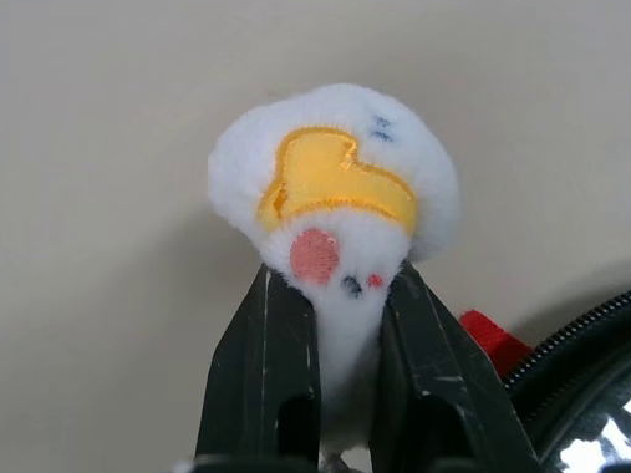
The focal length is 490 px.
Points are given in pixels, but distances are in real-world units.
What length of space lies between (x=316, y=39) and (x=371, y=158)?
0.130 metres

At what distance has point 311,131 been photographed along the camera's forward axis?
0.261 ft

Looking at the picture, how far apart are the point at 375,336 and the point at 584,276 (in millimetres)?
91

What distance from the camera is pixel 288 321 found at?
65mm

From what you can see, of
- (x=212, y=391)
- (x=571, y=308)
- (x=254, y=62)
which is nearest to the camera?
(x=212, y=391)

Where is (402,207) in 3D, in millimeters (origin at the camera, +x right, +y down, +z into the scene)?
(14, -5, 78)

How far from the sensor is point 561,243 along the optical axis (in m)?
0.139

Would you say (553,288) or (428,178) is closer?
(428,178)

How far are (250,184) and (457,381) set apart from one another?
43 mm

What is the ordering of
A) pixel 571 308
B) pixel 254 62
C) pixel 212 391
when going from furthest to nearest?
pixel 254 62
pixel 571 308
pixel 212 391

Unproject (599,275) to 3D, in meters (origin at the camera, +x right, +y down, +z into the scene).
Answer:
(0.076, 0.010, 0.135)

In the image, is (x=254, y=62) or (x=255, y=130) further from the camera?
(x=254, y=62)

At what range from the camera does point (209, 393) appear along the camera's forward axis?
62 millimetres

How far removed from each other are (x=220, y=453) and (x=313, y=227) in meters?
0.032

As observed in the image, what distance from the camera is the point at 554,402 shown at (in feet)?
0.395

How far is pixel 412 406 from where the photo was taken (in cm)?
6.2

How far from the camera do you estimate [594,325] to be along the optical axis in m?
0.127

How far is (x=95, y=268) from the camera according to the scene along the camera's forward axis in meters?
0.162

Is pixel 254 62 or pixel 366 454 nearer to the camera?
pixel 366 454

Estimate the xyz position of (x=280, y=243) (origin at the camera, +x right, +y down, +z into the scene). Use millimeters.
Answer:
(-5, 1, 72)

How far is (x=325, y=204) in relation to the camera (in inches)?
2.86

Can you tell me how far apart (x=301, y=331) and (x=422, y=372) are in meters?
0.016

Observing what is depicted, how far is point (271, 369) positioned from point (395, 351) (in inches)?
0.65
